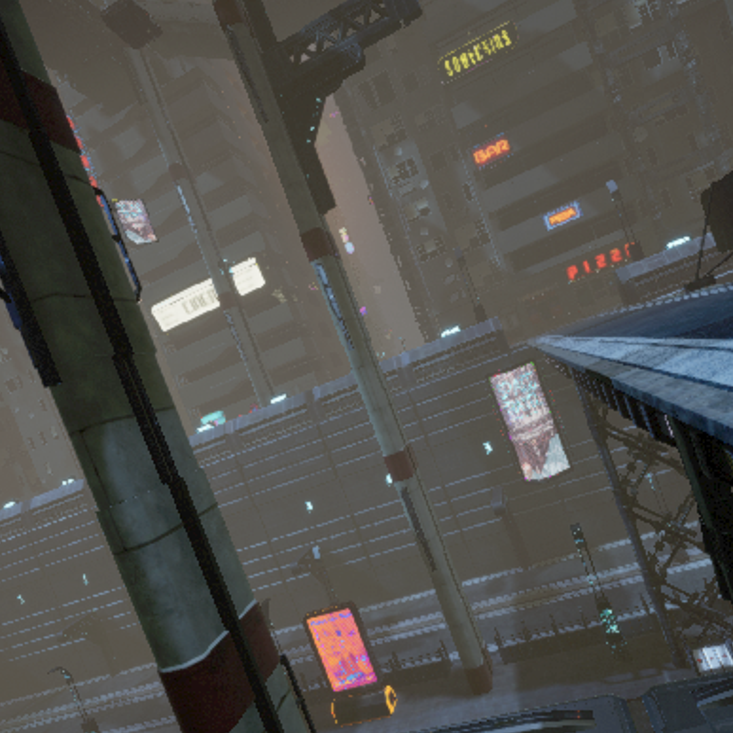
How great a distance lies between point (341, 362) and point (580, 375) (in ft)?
138

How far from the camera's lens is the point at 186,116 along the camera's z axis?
50356 mm

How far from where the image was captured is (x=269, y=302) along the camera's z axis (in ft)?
167

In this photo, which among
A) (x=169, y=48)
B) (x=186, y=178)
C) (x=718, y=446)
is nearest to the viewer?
(x=718, y=446)

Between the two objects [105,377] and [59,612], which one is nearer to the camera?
[105,377]

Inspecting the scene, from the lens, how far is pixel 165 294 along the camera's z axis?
51.6 meters

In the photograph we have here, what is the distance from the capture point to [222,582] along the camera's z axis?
8.88 meters

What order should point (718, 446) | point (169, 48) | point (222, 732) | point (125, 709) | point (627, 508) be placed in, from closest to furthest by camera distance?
point (718, 446) → point (222, 732) → point (627, 508) → point (125, 709) → point (169, 48)

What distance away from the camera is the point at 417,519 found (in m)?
22.8

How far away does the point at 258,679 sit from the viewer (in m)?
8.75

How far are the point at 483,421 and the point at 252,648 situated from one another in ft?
88.7

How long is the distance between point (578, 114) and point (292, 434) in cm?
2787

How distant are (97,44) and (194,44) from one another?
21.4 feet

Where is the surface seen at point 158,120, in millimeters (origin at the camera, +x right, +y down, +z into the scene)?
(-13783, -15885, 41327)

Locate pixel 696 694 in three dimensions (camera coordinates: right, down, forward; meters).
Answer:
(6.51, 6.53, 11.64)

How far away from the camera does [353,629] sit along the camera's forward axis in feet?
111

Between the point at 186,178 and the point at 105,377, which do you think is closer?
the point at 105,377

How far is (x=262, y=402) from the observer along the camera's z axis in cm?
4059

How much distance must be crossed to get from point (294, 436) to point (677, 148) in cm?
3330

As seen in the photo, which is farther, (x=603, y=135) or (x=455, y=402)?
(x=603, y=135)

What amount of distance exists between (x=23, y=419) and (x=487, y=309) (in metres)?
45.7

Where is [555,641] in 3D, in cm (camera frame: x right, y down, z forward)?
(774, 1133, 2407)

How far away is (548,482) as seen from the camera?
3281 cm
